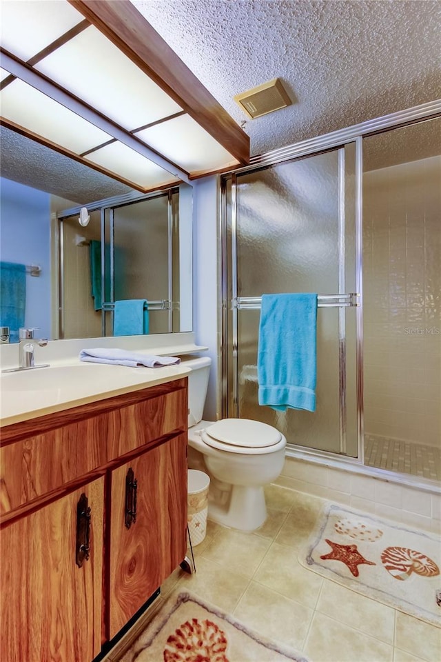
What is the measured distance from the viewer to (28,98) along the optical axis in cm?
119

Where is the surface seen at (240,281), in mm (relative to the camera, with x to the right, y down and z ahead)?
(133, -323, 2006)

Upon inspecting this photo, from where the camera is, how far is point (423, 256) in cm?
215

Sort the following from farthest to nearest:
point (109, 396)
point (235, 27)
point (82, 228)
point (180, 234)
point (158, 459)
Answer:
point (180, 234)
point (82, 228)
point (235, 27)
point (158, 459)
point (109, 396)

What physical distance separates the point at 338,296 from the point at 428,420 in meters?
1.25

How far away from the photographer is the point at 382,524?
59.5 inches

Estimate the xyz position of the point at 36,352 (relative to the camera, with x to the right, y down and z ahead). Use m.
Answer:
(-0.73, 0.09, 1.22)

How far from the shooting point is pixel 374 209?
230cm

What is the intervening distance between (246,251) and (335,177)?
648 mm

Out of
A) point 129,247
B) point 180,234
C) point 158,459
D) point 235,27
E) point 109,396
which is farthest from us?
point 180,234

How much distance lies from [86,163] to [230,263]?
0.98 metres

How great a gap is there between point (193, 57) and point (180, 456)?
157cm

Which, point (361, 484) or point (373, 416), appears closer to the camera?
point (361, 484)

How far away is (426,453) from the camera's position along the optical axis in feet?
6.60

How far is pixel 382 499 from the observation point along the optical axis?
5.17 ft

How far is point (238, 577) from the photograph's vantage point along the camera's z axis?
119 centimetres

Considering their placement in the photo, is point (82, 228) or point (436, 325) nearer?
point (82, 228)

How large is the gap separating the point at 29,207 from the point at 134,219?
0.59m

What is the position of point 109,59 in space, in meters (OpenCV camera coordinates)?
(-0.41, -1.00, 1.13)

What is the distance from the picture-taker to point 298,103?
149 cm

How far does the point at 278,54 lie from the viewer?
4.01 feet

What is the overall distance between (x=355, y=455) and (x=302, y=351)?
0.64m

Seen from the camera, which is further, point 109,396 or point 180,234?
point 180,234
